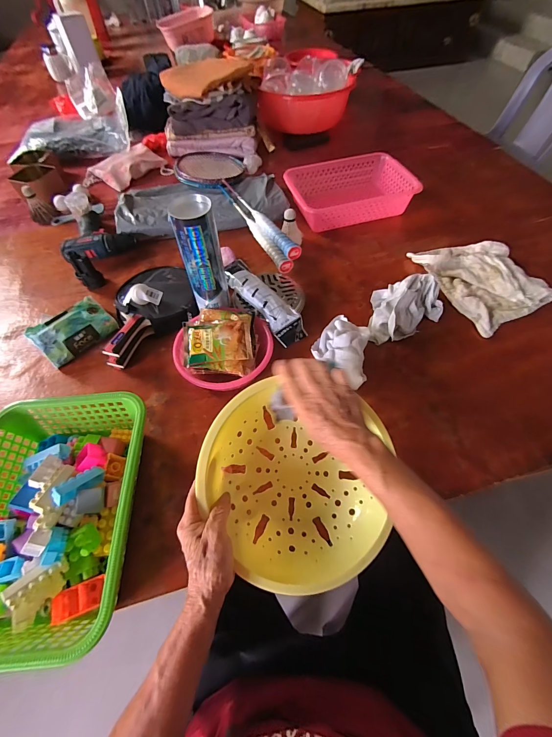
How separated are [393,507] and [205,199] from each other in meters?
0.480

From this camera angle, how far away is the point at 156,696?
0.286 m

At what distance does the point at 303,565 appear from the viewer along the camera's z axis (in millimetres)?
388

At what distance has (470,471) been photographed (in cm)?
45.6

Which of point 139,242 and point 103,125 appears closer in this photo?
point 139,242

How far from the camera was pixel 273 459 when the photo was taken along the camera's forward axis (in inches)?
17.82

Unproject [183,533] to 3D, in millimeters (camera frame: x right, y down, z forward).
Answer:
(-103, 184, 349)

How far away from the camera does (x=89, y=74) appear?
113.3 centimetres

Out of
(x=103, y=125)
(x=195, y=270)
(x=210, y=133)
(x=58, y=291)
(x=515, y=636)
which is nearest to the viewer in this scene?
(x=515, y=636)

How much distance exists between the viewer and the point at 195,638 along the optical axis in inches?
12.04

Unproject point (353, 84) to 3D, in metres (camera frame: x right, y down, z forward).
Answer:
(0.252, -0.922, 1.015)

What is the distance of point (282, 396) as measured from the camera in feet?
1.305

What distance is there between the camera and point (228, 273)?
632 millimetres

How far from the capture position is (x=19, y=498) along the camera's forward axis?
392 mm

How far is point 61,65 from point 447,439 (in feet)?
7.149

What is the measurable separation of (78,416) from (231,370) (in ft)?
0.790

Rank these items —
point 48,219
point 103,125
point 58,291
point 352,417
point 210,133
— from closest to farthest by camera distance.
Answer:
point 352,417 → point 58,291 → point 48,219 → point 210,133 → point 103,125

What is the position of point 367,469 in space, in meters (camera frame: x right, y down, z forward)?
(0.096, 0.106, 0.330)

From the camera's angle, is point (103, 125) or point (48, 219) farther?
point (103, 125)

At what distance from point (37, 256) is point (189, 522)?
803 mm

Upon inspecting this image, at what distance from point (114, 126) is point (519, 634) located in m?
1.515

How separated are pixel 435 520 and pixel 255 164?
1032 mm

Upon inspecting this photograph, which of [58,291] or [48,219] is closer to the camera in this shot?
[58,291]
